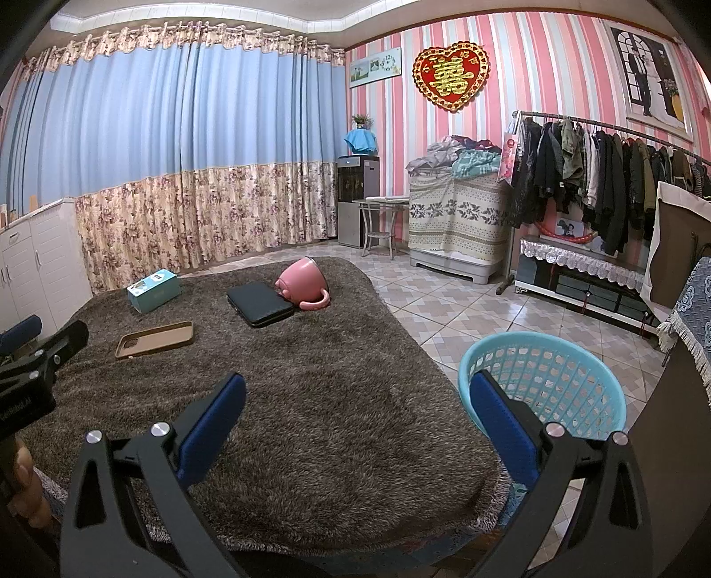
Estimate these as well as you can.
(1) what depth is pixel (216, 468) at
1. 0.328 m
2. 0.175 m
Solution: 2
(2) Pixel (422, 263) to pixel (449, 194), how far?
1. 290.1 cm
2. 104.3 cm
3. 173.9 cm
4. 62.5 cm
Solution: 4
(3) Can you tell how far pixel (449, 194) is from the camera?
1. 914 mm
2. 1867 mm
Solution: 2
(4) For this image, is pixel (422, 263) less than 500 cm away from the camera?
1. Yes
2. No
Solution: 1
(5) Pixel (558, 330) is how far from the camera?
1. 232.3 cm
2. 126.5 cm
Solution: 2
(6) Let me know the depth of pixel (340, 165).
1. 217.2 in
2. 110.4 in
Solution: 2
